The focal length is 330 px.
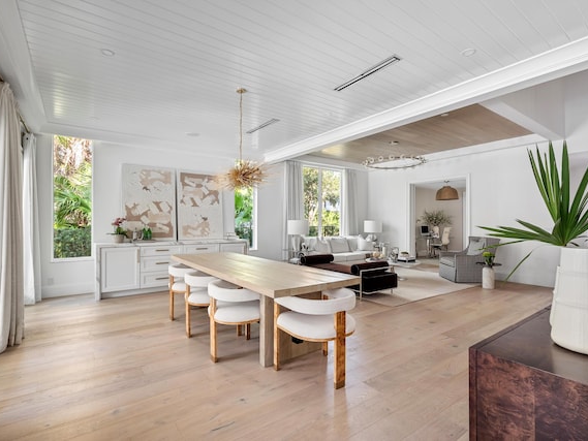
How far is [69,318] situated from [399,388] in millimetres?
3874

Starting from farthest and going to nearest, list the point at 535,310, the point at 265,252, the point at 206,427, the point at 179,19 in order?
the point at 265,252 > the point at 535,310 > the point at 179,19 > the point at 206,427

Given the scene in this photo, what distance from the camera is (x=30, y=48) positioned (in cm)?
266

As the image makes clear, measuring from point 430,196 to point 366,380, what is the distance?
1025 centimetres

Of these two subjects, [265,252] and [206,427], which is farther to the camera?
[265,252]

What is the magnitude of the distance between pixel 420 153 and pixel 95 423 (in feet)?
25.3

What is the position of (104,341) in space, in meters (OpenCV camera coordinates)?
(-1.92, 1.23, 3.27)

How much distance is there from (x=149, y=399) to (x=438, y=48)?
351cm

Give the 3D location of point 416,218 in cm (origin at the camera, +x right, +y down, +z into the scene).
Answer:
(419, -7, 1134)

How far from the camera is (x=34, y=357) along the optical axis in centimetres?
286

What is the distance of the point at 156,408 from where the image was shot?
2133 millimetres

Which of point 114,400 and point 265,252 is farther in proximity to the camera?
point 265,252

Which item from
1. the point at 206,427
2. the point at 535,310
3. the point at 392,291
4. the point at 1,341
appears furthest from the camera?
the point at 392,291

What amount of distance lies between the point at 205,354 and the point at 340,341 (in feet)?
4.36

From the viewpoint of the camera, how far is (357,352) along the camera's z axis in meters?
3.06

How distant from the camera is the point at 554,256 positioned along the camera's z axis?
6102 mm

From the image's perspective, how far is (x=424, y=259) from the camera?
33.9 feet

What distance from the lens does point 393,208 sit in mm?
9128

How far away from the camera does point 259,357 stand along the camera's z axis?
2895mm

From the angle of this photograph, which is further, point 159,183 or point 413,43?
point 159,183

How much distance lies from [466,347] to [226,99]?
3682 millimetres

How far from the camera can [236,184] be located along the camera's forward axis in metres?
3.81

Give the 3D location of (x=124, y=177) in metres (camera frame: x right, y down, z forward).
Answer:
(-2.95, -0.75, 5.61)
